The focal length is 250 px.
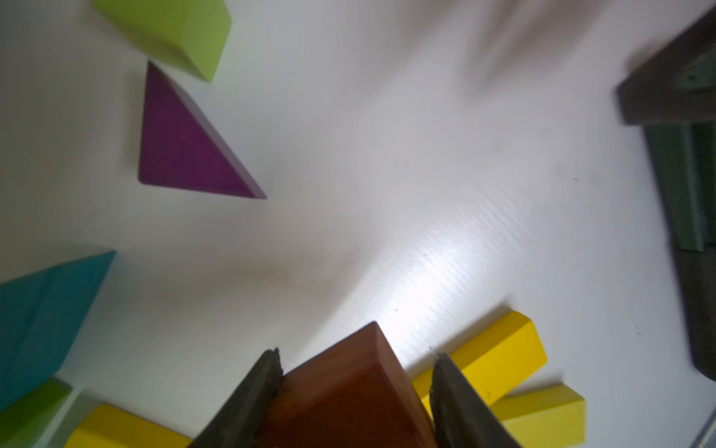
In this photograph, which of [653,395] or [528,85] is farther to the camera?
[653,395]

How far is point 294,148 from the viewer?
126 millimetres

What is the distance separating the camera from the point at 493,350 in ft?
0.464

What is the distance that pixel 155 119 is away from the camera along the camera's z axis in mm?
91

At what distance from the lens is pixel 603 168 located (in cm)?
16.2

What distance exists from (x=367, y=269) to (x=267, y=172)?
0.071m

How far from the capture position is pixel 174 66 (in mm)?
111

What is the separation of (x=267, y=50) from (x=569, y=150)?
0.600ft

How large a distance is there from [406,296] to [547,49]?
0.523 ft

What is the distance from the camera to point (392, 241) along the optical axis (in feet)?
0.458

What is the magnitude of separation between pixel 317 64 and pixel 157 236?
0.360ft

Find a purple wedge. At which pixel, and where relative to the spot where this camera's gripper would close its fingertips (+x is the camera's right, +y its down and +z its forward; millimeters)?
(181, 148), offset (-66, -77, -2)

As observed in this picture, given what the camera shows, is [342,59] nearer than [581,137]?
Yes

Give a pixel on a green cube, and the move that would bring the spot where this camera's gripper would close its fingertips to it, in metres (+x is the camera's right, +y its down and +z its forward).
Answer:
(175,35), offset (-0.066, -0.113, -0.006)

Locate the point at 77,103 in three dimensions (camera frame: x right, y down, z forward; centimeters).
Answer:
(-12.1, -4.9, 10.8)

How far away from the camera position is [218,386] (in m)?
0.130

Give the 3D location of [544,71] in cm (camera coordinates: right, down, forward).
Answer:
(11.1, -8.4, 14.8)

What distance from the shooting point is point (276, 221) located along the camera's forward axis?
0.419ft

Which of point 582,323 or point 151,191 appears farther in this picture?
point 582,323
